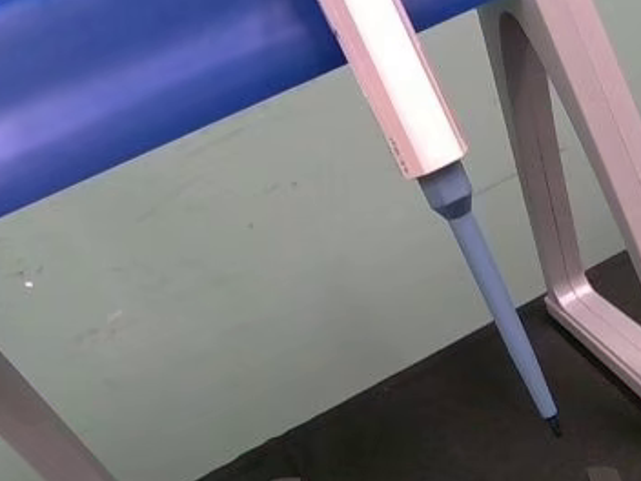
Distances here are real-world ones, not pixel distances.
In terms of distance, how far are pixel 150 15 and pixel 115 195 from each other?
413mm

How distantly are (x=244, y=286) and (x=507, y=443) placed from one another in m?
0.403

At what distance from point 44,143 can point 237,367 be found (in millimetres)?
480

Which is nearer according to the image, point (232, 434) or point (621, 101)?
point (621, 101)

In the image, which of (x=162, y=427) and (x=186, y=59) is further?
(x=162, y=427)

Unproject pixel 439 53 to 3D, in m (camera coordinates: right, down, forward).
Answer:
(0.112, -0.176, 0.668)

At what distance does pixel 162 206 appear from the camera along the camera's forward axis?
66.7 cm

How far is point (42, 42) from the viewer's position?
0.265m

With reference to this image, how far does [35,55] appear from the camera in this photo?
26.6cm

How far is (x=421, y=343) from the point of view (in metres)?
0.740

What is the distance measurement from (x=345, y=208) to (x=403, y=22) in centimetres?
46.7

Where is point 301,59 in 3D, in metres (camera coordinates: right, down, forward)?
(-0.007, -0.067, 0.268)

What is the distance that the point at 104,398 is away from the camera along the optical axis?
71.2cm

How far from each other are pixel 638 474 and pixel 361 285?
17.66 inches

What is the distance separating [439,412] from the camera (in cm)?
37.9

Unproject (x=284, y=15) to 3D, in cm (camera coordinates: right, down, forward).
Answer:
(-1.2, -8.2, 26.6)

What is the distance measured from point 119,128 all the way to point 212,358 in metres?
0.475

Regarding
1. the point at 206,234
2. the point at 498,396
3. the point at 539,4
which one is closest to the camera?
the point at 539,4

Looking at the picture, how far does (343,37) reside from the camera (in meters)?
0.234

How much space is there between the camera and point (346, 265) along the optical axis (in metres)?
0.708

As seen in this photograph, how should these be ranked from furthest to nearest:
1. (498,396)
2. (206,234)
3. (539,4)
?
(206,234) → (498,396) → (539,4)

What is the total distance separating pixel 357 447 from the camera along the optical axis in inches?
15.27
